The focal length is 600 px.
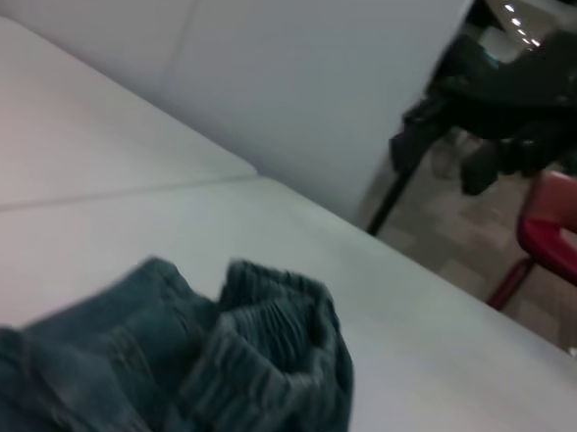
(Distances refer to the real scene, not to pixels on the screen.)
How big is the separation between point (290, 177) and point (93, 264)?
511 mm

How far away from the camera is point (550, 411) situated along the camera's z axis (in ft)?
1.95

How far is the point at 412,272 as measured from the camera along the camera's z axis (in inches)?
31.18

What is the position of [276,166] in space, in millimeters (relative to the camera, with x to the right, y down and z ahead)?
(-20, -80, 957)

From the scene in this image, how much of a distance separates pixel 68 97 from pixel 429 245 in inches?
110.71

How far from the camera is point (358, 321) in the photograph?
0.59 m

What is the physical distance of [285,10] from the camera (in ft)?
2.98

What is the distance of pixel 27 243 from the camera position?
0.46 m

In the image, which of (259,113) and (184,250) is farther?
(259,113)

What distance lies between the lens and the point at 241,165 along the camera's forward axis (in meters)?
0.90

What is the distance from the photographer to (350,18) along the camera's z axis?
0.87 m

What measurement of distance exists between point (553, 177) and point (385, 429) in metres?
1.31

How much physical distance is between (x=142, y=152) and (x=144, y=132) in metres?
0.08

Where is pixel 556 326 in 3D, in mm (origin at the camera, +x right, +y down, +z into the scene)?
(1370, 567, 3080)

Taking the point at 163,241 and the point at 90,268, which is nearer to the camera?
the point at 90,268

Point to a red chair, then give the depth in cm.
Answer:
(569,247), 147.3 cm

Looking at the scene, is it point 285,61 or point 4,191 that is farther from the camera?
point 285,61

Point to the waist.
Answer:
(275, 345)

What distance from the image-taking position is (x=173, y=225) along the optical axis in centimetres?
60.5
